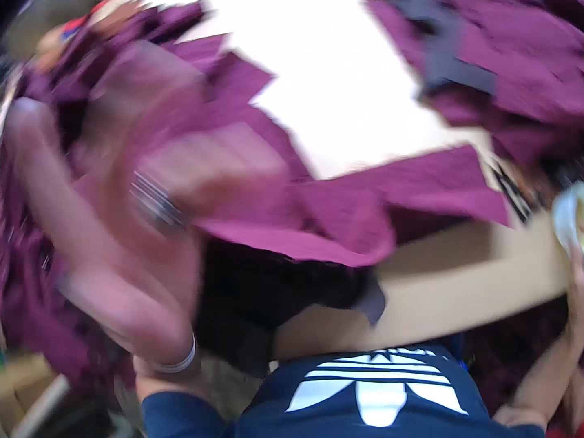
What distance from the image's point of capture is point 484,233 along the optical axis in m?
0.235

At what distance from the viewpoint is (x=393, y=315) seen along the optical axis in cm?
24.8

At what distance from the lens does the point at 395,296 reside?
0.248m

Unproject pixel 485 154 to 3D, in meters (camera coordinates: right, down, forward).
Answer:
(0.248, -0.092, 0.246)

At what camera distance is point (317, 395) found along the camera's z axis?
0.609ft

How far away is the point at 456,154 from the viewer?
25.1 cm

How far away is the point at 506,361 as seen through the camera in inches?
16.08

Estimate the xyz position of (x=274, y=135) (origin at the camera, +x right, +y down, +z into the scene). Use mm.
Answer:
(-21, -92, 267)

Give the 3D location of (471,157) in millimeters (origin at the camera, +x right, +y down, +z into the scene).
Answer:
(219, -84, 247)

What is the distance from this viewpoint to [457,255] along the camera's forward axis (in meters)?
0.240

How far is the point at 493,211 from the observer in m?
0.206

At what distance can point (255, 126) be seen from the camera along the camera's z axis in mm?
269
